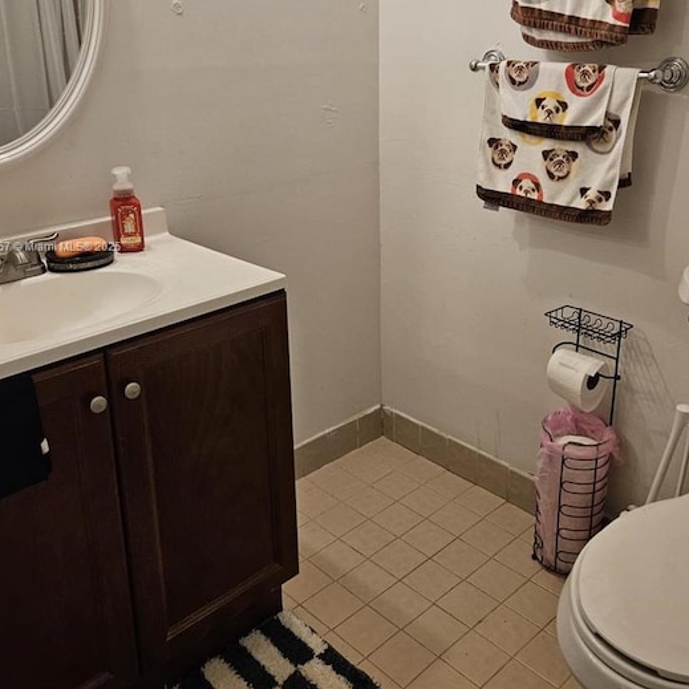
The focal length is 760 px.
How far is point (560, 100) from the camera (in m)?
1.760
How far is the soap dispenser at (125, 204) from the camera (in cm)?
168.6
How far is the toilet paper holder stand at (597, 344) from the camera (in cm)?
191.5
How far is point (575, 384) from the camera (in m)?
1.824
